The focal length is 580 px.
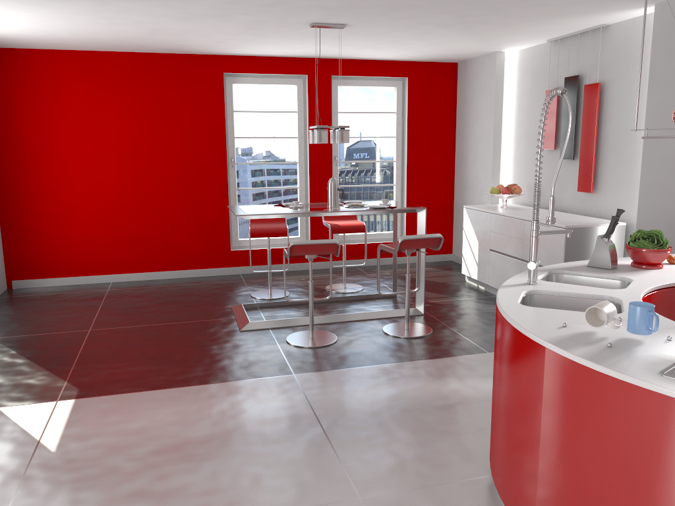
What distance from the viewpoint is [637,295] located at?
2.62m

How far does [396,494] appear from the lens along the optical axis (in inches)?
104

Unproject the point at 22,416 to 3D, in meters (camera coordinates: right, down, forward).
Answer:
(-1.85, 0.96, 3.43)

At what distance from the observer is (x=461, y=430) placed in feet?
10.6

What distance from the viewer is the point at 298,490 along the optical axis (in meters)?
2.68

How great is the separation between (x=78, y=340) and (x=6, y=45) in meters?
3.39

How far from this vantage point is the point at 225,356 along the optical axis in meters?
4.39

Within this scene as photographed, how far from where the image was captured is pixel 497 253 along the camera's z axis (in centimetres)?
597

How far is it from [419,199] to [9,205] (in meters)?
4.87

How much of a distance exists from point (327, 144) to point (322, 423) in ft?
15.0

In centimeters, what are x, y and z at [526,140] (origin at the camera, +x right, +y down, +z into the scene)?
(211, -126, 654)

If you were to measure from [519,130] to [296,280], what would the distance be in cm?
308

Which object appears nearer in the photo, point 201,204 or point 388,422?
point 388,422

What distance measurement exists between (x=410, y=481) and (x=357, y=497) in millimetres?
281

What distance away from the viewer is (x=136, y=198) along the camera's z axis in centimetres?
678

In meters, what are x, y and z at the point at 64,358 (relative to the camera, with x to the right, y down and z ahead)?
(-2.05, 0.79, 4.38)

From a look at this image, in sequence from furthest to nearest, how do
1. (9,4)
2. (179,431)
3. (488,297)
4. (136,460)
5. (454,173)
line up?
(454,173) > (488,297) > (9,4) > (179,431) > (136,460)

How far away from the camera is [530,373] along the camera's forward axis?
6.97 feet

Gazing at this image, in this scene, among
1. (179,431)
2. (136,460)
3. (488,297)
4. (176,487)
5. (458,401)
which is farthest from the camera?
(488,297)

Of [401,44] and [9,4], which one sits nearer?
[9,4]

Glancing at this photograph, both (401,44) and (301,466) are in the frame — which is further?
(401,44)

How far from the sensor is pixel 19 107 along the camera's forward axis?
630 centimetres

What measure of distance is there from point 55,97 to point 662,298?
6153mm
